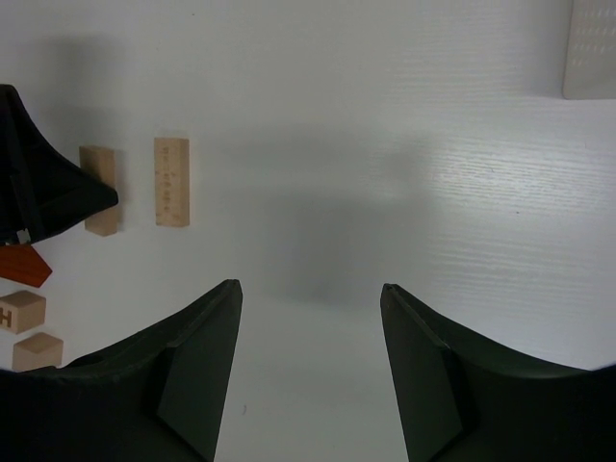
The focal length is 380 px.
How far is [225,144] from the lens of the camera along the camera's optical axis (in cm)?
30.9

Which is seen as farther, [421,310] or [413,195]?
[413,195]

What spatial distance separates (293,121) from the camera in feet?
0.960

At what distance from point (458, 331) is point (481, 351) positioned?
0.014 meters

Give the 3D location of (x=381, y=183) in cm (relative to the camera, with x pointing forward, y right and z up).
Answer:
(28.4, 5.0, 3.9)

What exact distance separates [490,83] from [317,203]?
0.148 meters

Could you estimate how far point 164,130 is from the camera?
321 mm

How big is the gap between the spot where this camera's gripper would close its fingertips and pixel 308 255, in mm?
159

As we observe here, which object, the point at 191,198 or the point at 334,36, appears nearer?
the point at 334,36

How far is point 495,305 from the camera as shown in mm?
278

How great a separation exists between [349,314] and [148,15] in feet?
0.967

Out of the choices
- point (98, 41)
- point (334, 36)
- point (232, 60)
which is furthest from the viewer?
point (98, 41)

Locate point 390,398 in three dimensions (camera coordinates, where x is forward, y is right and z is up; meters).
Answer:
(0.311, 0.062, -0.135)

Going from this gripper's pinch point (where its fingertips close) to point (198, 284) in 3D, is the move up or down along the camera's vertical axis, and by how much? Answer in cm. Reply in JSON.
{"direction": "down", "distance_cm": 2.2}

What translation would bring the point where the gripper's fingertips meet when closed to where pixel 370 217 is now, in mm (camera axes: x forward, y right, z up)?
(141, 45, 36)

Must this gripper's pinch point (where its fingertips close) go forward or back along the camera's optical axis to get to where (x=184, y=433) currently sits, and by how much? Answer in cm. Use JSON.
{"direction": "back", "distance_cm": 6.5}

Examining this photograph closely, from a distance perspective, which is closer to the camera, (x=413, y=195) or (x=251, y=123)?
(x=413, y=195)

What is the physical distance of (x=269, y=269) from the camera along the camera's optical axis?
31.9 centimetres

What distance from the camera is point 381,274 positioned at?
0.970 feet

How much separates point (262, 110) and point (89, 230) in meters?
0.195

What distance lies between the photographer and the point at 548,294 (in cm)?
26.8

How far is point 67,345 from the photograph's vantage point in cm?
39.0

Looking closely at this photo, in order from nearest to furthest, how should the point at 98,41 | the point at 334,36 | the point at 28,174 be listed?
1. the point at 28,174
2. the point at 334,36
3. the point at 98,41

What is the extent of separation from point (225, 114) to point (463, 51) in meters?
0.182

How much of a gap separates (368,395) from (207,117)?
0.872 feet

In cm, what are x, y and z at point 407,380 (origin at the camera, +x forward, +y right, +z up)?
(10.5, 2.6, -4.0)

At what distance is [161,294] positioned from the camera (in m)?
0.350
